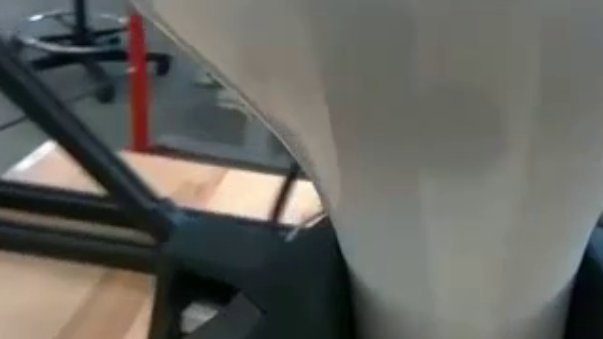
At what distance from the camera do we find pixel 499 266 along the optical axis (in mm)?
70

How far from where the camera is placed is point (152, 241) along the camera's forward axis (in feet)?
1.843

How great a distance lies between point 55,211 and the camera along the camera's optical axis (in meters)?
0.585

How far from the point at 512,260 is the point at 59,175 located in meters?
0.640

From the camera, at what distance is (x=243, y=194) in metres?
0.660

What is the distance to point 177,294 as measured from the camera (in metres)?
0.195

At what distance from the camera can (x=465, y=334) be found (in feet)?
0.251

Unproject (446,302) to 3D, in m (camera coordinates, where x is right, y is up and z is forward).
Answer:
(0.018, -0.016, 0.074)

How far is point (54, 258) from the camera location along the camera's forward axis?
555 millimetres

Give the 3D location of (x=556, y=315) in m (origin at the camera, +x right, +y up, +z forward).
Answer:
(0.035, -0.020, 0.080)

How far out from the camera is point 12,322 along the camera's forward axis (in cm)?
48.9

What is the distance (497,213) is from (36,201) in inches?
22.77

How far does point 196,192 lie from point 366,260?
59.0 cm

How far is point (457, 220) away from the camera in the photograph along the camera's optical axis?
6.6 centimetres

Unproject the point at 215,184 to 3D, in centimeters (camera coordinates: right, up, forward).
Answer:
(-8.6, -1.5, 67.1)
